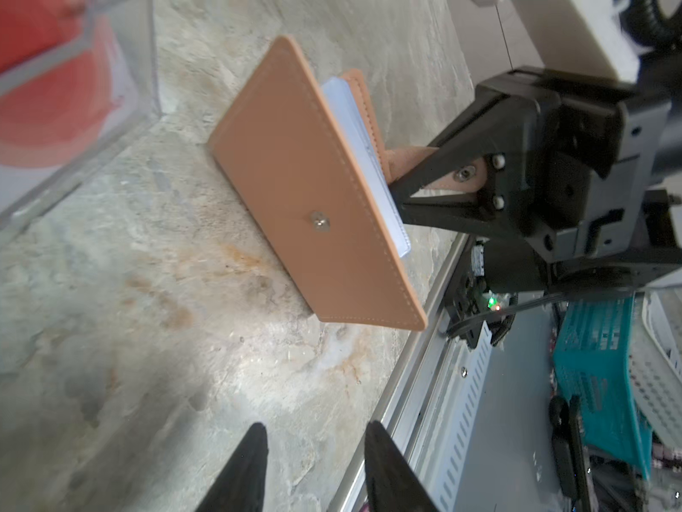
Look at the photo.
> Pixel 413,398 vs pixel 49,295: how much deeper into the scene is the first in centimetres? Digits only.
14.7
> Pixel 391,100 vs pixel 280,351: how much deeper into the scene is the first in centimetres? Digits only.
13.3
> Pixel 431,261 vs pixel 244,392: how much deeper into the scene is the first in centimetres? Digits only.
16.6
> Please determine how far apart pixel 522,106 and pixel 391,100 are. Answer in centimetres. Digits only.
15.9
